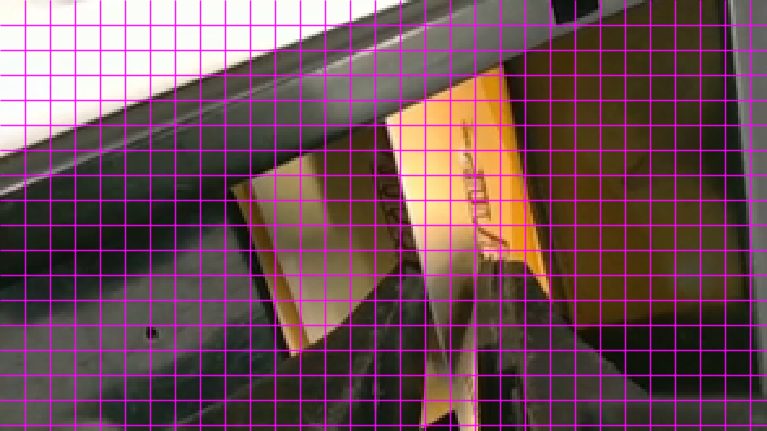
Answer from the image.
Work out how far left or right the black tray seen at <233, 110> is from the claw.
0.7in left
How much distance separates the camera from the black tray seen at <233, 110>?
3.4in
